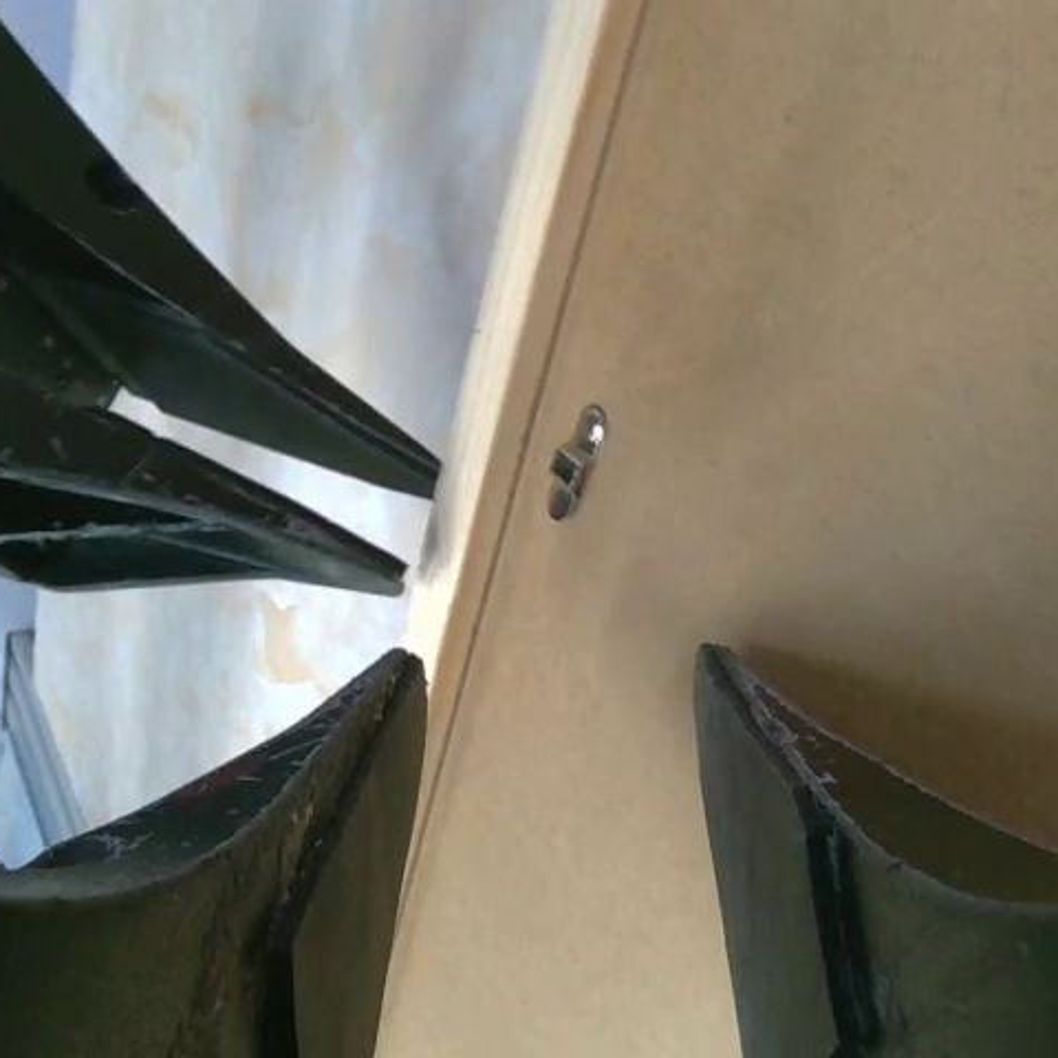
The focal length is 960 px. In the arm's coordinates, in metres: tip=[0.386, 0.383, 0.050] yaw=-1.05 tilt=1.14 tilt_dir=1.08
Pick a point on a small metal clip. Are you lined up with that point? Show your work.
Small metal clip: pixel (576, 452)
Going straight down, the gripper lands at: (658, 657)
Gap right in the picture ≈ -0.019 m
Gap up in the picture ≈ 0.036 m
Picture right, in the arm's axes = (cos(yaw), sin(yaw)) = (cos(-1.05), sin(-1.05)) = (0.498, -0.867)
Picture up, in the arm's axes = (-sin(yaw), cos(yaw)) = (0.867, 0.498)
Move = gap right * picture right + gap up * picture up = -0.019 * (0.498, -0.867) + 0.036 * (0.867, 0.498) = (0.022, 0.034) m
Target = tip + move = (0.386, 0.383) + (0.022, 0.034) = (0.408, 0.417) m
Distance to move = sqrt(0.022^2 + 0.034^2) = 0.040 m
Lined up (within 0.02 m)? 0.040 >= 0.02, so no
